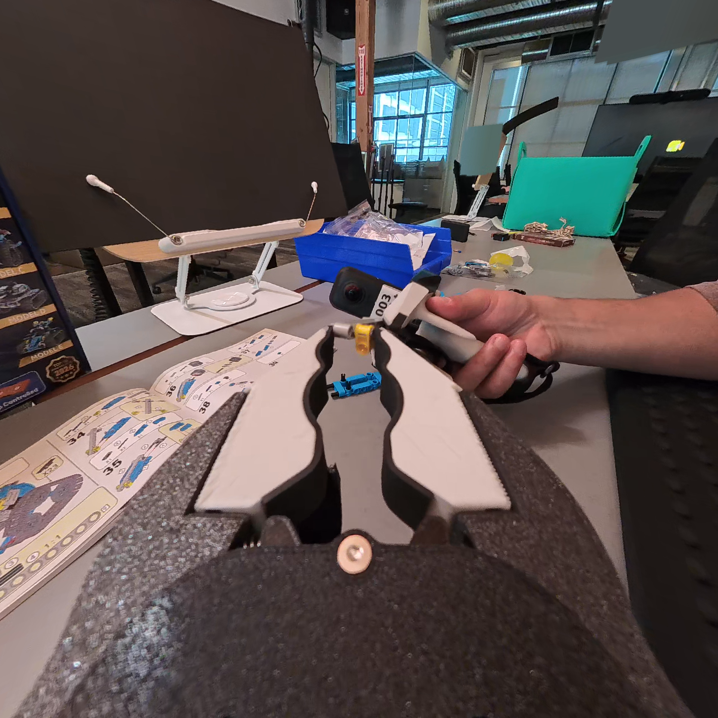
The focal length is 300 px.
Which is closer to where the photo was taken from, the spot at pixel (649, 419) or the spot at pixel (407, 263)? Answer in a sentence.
The spot at pixel (649, 419) is nearer.
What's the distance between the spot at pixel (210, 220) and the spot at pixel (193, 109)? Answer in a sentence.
It comes to 13.8 cm.
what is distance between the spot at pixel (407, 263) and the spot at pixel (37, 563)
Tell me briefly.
Roughly 53.4 cm.
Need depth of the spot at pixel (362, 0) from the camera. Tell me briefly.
Roughly 333.0 cm from the viewpoint.
